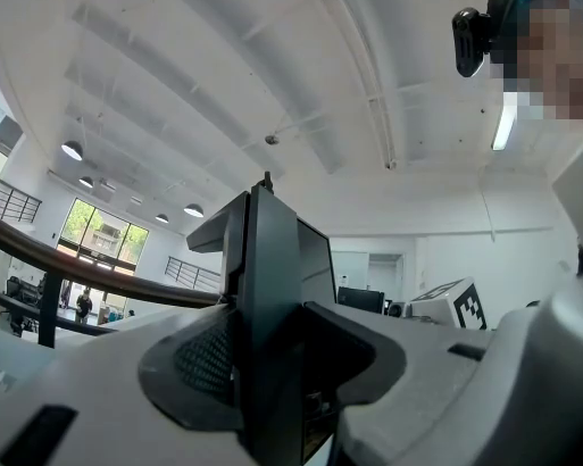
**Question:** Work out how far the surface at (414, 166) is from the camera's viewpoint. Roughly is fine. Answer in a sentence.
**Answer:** In this image, the depth of the surface at (414, 166) is roughly 278 cm.

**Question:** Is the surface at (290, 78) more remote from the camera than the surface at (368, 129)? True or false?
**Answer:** False

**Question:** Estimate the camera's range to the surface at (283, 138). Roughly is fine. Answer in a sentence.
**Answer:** The surface at (283, 138) appears at a camera distance of 309 cm.

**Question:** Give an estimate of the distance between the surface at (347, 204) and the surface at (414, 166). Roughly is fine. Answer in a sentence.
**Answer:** The surface at (414, 166) lies at a distance from the surface at (347, 204) of about 148 cm.

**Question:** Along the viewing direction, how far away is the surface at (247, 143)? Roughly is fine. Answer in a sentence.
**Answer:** The camera depth at the surface at (247, 143) is 338 cm.

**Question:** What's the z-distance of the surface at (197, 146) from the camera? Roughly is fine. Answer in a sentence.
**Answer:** The surface at (197, 146) sits 349 cm from the camera.

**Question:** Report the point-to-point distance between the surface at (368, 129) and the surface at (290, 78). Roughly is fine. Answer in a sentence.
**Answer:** The surface at (368, 129) and the surface at (290, 78) are 146 cm apart.

